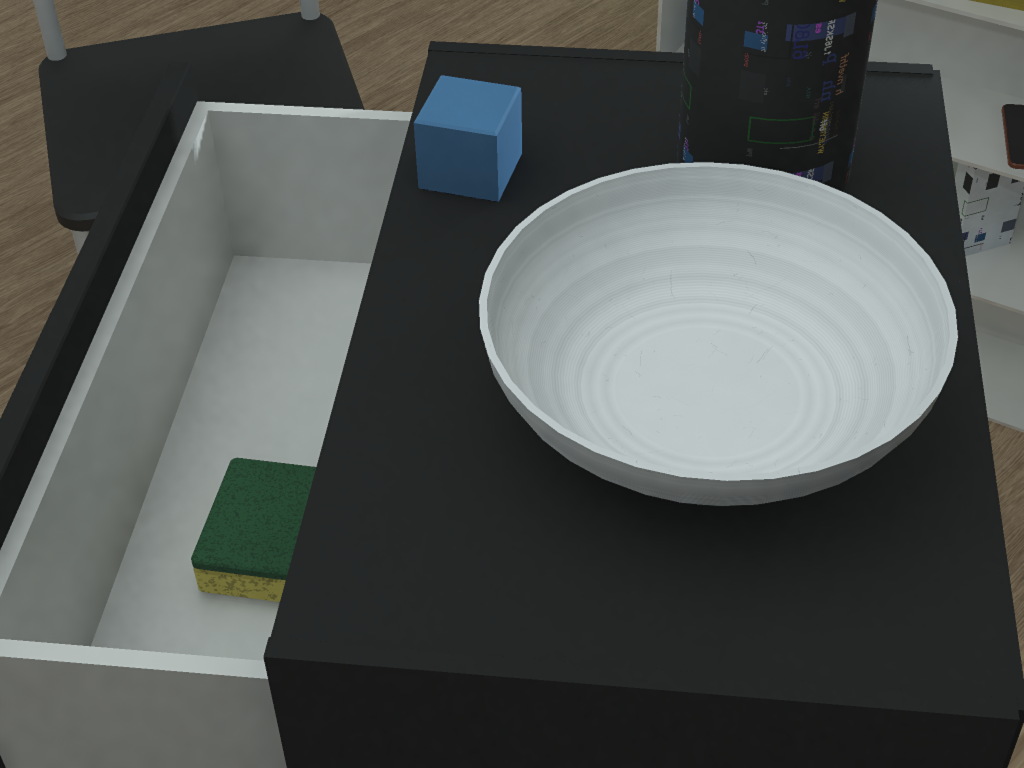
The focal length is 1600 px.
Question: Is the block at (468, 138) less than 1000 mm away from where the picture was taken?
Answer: yes

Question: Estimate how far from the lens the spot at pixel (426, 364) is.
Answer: 675 mm

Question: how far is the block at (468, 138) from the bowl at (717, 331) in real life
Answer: 148 mm

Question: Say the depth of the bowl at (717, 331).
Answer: 681 mm

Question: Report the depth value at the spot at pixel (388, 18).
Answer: 3284 mm

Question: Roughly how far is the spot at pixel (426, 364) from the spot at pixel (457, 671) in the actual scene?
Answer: 158 mm

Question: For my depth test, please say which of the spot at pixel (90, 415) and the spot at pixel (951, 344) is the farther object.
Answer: the spot at pixel (90, 415)

